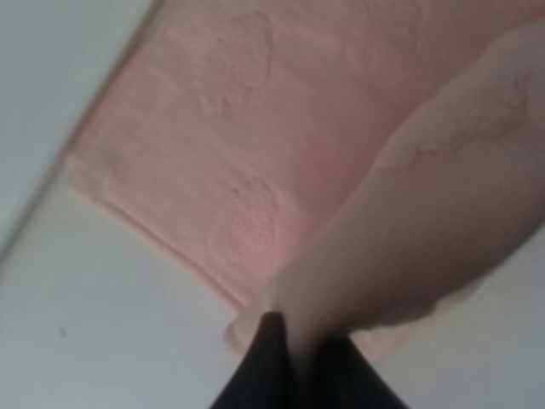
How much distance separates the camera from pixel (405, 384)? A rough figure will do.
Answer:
208mm.
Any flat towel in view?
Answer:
Yep.
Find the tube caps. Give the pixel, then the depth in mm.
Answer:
Not visible.
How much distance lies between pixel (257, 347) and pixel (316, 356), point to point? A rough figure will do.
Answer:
12mm.
